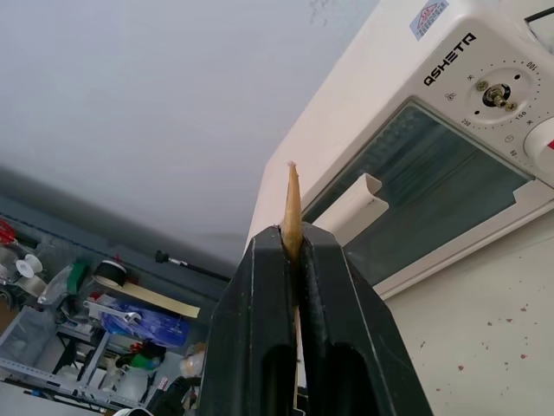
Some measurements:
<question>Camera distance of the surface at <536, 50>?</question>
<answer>approximately 190 millimeters</answer>
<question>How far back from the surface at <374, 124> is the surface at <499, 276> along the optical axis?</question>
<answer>approximately 67 millimeters</answer>
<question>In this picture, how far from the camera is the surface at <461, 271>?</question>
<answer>approximately 351 millimeters</answer>
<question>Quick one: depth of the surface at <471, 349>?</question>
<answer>approximately 304 millimeters</answer>
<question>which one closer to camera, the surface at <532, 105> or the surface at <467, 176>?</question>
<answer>the surface at <532, 105></answer>
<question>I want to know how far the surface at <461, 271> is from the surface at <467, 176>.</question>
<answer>approximately 132 millimeters</answer>
